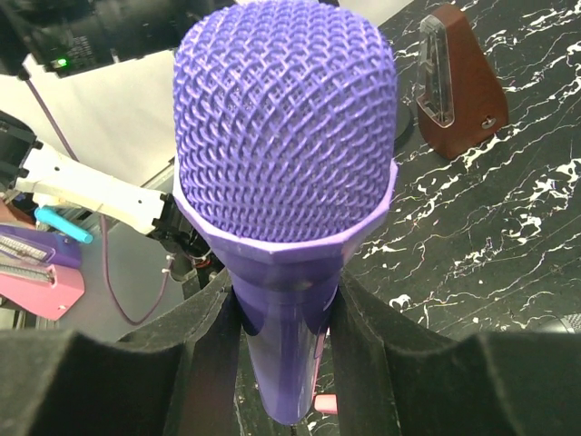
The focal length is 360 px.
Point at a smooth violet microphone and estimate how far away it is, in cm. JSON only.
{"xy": [285, 95], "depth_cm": 5.5}
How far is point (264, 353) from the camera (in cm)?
12.5
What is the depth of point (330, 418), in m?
0.46
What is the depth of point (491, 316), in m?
0.43
